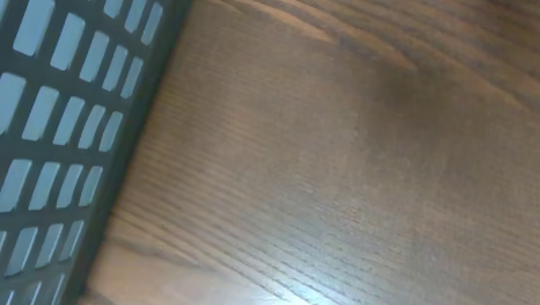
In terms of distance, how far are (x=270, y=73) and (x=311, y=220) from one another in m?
0.109

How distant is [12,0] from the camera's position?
0.599 ft

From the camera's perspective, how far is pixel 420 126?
29.4 centimetres

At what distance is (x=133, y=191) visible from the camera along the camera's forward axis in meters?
0.338

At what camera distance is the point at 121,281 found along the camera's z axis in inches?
13.06

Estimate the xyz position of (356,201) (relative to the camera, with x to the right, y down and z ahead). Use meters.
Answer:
(0.060, 0.034, 0.297)

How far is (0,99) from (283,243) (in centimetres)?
18.5

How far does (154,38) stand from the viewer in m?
0.303

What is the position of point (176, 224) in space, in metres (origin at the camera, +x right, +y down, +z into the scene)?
(-0.067, 0.053, 0.327)

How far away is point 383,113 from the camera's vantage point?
30.1 centimetres

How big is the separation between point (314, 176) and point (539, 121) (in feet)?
0.509

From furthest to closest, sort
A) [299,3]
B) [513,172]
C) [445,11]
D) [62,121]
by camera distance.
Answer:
[299,3] > [445,11] > [513,172] > [62,121]

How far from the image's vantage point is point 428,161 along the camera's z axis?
0.949 ft

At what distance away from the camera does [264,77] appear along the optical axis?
32.5 cm

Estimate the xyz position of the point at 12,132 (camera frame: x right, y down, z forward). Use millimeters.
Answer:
(-111, -8, 204)

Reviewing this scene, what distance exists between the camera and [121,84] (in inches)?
10.99

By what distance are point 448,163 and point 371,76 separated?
0.080 meters

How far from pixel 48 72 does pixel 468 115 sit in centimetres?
24.5

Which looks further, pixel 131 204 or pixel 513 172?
pixel 131 204

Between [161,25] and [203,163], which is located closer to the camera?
[161,25]

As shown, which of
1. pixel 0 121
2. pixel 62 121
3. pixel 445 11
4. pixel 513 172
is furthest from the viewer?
pixel 445 11

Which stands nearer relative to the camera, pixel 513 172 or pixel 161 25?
pixel 513 172

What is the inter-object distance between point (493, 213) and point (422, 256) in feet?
0.180
